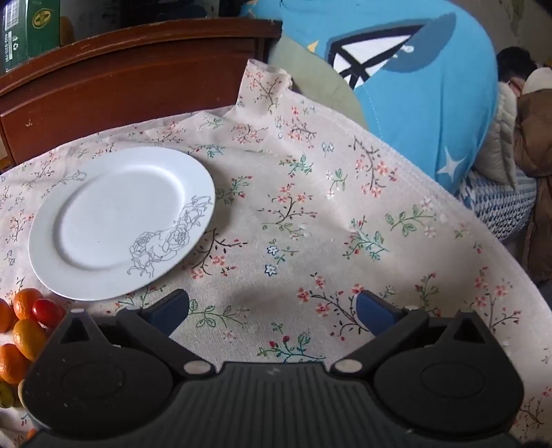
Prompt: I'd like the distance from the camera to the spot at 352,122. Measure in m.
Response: 0.202

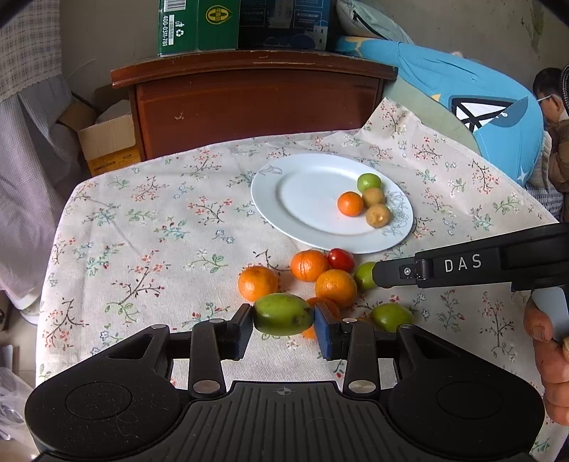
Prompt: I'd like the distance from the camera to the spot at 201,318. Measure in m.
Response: 0.202

